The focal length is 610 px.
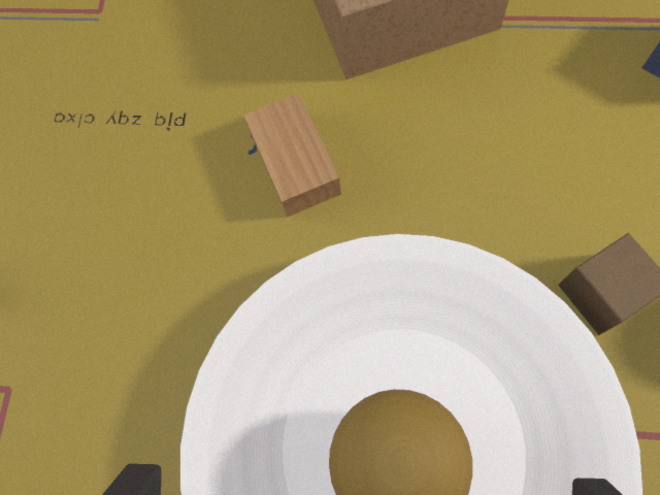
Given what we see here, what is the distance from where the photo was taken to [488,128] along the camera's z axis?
0.33 metres

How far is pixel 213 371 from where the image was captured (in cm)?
27.2

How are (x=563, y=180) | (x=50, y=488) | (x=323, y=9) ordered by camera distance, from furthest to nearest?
(x=323, y=9) → (x=563, y=180) → (x=50, y=488)

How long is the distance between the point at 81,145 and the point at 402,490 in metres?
0.25

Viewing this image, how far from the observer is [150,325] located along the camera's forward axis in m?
0.30

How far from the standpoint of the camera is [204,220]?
12.63 inches

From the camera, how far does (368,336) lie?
29.1 centimetres

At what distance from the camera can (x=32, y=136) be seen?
345mm

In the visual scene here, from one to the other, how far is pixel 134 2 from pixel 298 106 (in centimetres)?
13.9

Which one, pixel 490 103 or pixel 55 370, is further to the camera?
pixel 490 103

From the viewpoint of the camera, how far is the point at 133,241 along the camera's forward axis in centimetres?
31.9

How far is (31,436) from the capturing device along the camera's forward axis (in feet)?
0.95

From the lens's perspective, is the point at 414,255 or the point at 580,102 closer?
the point at 414,255

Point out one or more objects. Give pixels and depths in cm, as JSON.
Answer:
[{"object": "ball", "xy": [400, 448], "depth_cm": 22.0}, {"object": "block", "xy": [613, 284], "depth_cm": 26.6}, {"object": "plate", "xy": [416, 339], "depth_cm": 28.9}]

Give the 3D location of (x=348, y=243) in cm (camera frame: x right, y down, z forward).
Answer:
(0.8, -0.2, 28.6)

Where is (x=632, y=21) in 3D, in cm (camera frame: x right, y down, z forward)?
(17.0, -12.7, 34.4)

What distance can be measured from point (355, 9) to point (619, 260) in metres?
0.17

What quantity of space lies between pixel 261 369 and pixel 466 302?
100 mm
